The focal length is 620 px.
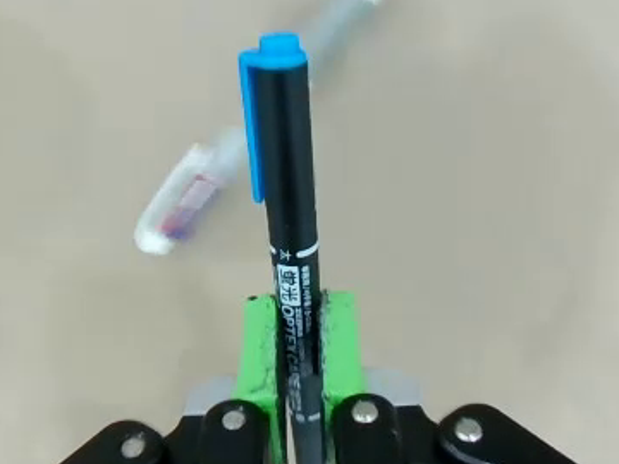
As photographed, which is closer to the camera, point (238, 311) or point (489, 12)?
point (489, 12)

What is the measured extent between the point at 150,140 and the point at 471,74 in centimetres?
12.4

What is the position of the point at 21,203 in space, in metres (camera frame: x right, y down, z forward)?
(-0.123, -0.011, 0.247)

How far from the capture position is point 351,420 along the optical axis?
10.3 centimetres

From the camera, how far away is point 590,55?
0.21 meters

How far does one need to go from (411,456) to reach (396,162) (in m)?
0.15

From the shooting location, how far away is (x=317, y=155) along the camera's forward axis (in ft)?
0.76

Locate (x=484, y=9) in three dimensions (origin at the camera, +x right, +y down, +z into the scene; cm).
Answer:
(6.3, -7.9, 20.8)

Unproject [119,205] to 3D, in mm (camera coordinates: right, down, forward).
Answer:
(-77, -10, 244)

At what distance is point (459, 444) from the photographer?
0.10m

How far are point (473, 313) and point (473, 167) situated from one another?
6.1 cm

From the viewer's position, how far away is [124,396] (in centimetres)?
27.6

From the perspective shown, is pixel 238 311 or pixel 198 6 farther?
pixel 238 311

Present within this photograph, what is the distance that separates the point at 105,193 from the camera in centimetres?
24.3

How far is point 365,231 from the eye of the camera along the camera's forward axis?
0.24m

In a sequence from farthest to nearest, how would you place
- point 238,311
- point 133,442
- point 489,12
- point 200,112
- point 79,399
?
point 79,399, point 238,311, point 200,112, point 489,12, point 133,442

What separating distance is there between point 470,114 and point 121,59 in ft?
0.44

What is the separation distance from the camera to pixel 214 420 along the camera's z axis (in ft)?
0.34

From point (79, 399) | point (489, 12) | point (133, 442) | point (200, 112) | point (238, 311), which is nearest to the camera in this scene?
point (133, 442)

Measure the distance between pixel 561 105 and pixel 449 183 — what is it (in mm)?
52

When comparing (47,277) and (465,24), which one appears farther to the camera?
(47,277)

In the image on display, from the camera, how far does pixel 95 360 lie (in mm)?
270
